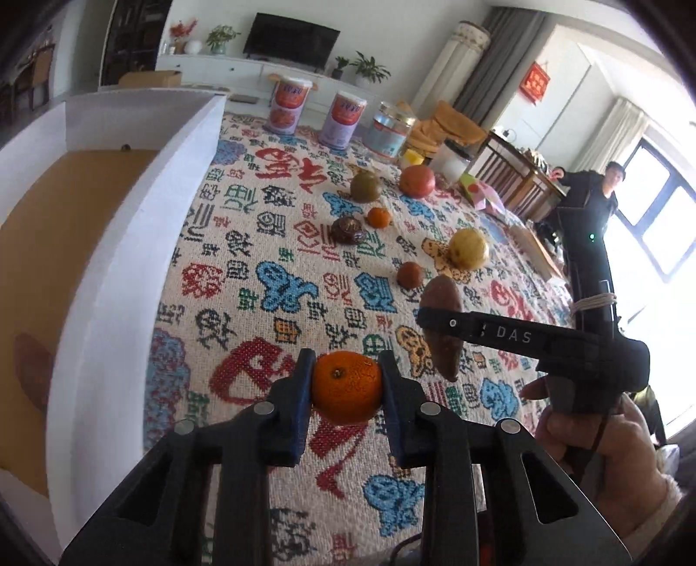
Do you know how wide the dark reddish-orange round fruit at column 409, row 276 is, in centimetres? 3.1 centimetres
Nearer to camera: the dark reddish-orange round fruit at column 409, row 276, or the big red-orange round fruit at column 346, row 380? the big red-orange round fruit
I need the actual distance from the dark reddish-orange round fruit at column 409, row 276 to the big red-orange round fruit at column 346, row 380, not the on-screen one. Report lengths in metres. 0.219 metres
